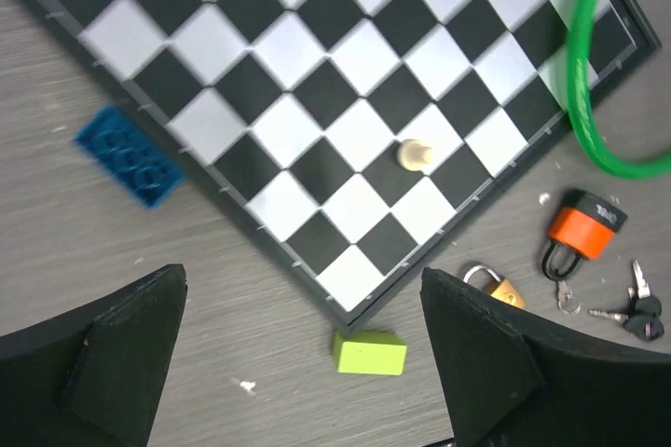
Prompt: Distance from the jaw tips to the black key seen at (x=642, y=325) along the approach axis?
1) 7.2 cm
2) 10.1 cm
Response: 1

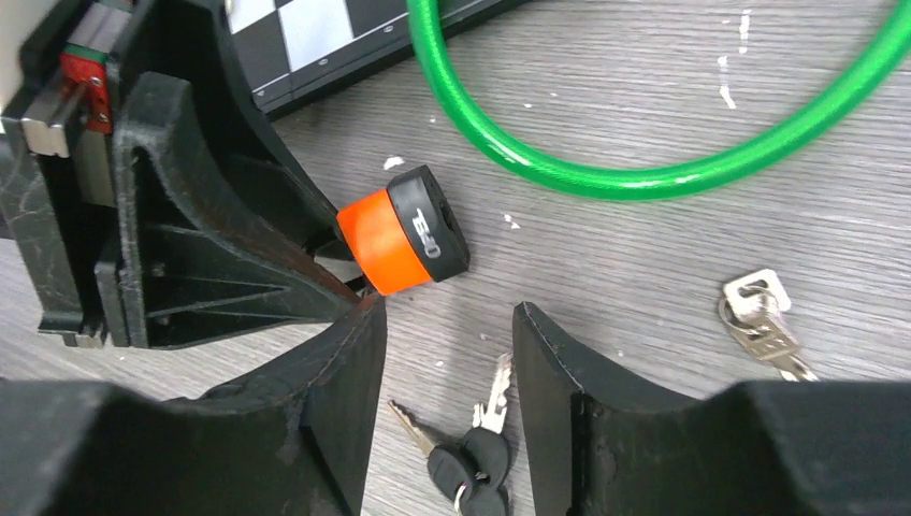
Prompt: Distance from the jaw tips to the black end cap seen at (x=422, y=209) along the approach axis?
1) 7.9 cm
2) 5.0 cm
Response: 2

